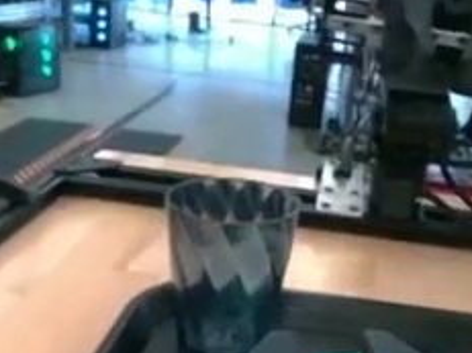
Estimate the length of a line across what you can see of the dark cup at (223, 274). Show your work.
Physical size ≈ 7.6 cm
Edge pixels: (172, 274), (282, 274)
Apparent size = 282 - 172 = 110 px
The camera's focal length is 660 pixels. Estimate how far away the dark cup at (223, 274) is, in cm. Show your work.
Distance = focal length * physical size / apparent size = 660 * 7.6 / 110 = 45.6 cm
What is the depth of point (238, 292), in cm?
44.6
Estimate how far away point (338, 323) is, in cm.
52.4
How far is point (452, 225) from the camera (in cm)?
71.3
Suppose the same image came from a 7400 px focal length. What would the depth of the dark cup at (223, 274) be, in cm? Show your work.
Distance = focal length * physical size / apparent size = 7400 * 7.6 / 110 = 511.3 cm
